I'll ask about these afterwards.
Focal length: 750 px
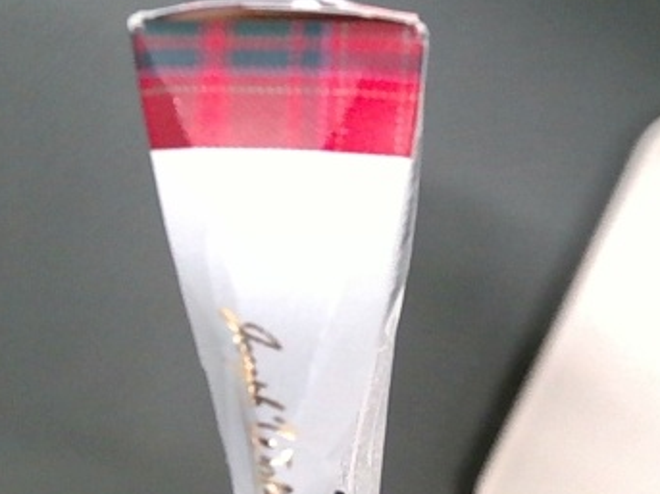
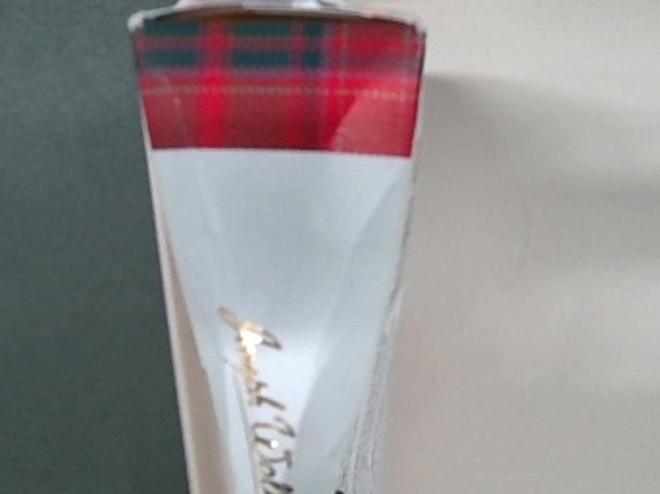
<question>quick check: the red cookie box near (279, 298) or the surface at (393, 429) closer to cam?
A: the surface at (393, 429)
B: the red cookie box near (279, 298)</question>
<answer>B</answer>
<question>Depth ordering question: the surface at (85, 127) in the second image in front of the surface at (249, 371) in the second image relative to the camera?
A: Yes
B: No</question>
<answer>B</answer>
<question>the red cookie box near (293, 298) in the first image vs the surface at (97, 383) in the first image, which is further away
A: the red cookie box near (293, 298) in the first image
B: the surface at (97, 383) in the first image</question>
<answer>B</answer>
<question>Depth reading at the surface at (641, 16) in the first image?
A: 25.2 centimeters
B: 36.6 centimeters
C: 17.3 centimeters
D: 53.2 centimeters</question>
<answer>B</answer>
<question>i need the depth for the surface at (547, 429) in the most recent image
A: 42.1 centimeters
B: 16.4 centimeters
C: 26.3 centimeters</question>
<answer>C</answer>
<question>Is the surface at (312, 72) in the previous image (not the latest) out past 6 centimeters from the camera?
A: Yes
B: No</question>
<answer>A</answer>
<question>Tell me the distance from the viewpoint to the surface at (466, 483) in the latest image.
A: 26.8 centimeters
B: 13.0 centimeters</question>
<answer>A</answer>
